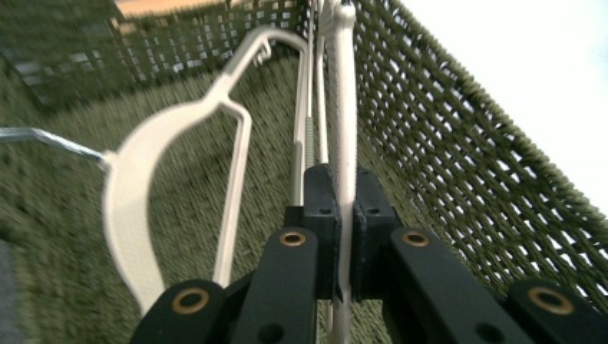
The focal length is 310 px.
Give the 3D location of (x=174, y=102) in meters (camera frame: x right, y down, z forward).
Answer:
(-0.118, -0.063, 0.281)

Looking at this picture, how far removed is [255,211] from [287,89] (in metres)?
0.131

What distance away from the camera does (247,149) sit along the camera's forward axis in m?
0.270

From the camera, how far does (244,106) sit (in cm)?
29.1

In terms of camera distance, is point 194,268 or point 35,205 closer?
point 35,205

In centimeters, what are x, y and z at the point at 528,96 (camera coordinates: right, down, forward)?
(27.5, -9.2, 37.8)

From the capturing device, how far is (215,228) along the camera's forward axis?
23.6 centimetres

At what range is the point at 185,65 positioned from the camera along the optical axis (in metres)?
0.292

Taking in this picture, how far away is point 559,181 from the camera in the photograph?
0.162 metres

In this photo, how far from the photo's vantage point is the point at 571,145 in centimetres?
34.9

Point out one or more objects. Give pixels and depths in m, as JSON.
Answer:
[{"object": "broad curved shoulder", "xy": [132, 208], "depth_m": 0.159}, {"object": "basket wall", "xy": [465, 156], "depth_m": 0.208}]

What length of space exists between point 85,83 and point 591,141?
0.527m

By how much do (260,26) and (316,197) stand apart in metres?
0.263

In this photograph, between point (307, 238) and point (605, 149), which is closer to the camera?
point (307, 238)

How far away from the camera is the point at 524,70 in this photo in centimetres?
40.2

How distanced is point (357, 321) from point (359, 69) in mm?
205

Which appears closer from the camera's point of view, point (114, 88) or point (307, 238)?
point (307, 238)

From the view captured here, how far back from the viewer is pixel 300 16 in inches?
12.41
